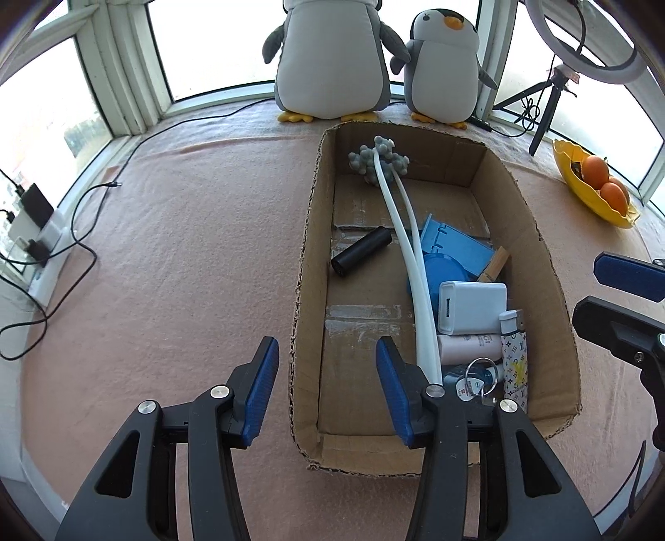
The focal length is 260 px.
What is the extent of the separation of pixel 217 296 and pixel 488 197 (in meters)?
0.267

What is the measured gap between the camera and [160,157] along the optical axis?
315 millimetres

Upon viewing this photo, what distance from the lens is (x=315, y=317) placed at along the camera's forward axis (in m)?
0.150

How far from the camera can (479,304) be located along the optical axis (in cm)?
14.4

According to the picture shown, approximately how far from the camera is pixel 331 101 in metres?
0.305

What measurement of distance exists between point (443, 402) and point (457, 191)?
241 millimetres

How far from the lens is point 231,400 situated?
75mm

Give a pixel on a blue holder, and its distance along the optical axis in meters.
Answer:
(452, 246), 0.197 meters

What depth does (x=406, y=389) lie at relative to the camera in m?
0.079

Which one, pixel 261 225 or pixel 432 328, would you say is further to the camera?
pixel 261 225

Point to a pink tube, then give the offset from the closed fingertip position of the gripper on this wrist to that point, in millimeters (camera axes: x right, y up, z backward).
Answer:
(469, 347), offset (90, -10, -11)

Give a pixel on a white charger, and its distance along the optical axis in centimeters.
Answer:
[471,308], 14.5 centimeters

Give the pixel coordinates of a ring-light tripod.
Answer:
(550, 109)

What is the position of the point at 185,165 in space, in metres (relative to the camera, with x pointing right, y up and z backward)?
(-0.196, 0.153, -0.290)

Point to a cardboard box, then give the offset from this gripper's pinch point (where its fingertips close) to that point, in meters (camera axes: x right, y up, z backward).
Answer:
(309, 232), offset (-0.010, 0.060, -0.015)

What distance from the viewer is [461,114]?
1.037 ft

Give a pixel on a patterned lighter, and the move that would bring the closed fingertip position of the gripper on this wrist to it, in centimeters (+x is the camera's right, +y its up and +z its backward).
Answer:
(514, 357), offset (12.3, -1.8, 0.1)

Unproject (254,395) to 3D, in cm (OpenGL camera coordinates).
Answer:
(-2.5, -4.1, -8.0)

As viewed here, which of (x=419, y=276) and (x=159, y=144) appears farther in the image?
(x=159, y=144)

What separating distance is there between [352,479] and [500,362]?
125 millimetres

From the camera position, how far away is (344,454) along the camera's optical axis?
110 mm

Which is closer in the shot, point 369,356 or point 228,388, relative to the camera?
point 228,388

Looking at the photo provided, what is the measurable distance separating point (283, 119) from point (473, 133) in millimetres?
317
